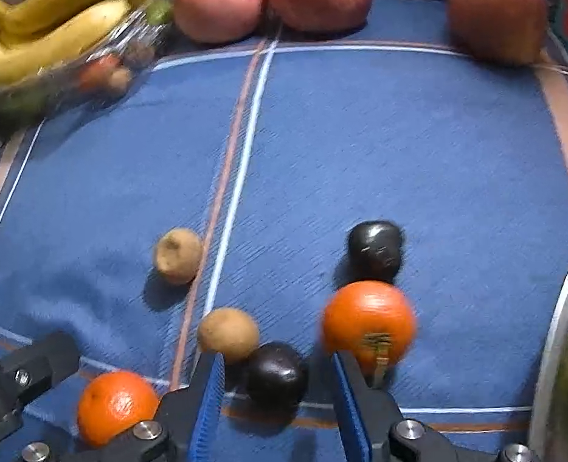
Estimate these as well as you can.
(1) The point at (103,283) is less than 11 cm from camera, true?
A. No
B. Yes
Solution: A. No
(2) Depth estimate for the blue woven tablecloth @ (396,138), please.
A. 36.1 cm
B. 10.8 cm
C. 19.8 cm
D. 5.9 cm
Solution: C. 19.8 cm
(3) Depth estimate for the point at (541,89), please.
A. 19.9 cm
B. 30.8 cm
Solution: A. 19.9 cm
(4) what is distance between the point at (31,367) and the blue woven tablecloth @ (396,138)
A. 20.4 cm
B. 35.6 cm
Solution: A. 20.4 cm
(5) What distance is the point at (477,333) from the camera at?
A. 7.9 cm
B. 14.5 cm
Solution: B. 14.5 cm
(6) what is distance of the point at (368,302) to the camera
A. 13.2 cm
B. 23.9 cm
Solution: A. 13.2 cm
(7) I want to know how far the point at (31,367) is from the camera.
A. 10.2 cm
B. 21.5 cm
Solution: A. 10.2 cm
